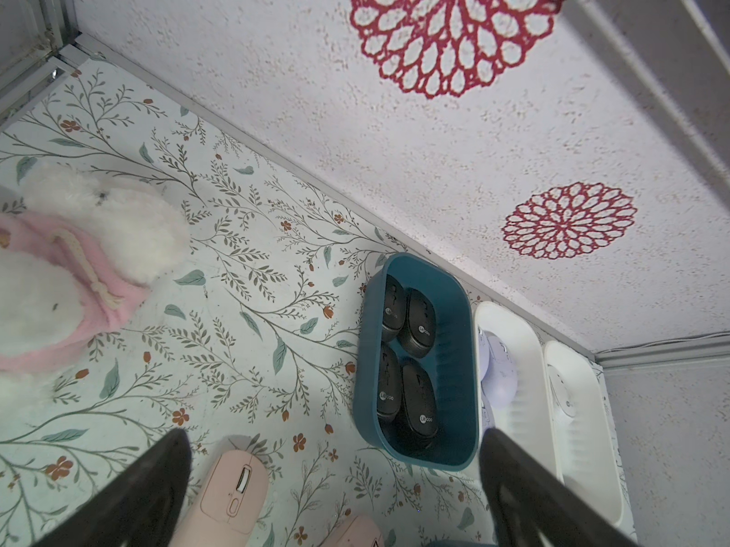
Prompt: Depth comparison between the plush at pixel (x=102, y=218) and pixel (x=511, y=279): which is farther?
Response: pixel (x=511, y=279)

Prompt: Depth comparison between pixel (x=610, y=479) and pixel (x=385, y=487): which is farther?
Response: pixel (x=610, y=479)

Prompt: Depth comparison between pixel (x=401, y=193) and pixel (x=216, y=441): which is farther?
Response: pixel (x=401, y=193)

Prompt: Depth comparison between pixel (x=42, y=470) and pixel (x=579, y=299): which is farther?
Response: pixel (x=579, y=299)

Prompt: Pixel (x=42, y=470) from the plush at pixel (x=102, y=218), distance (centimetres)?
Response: 19.6cm

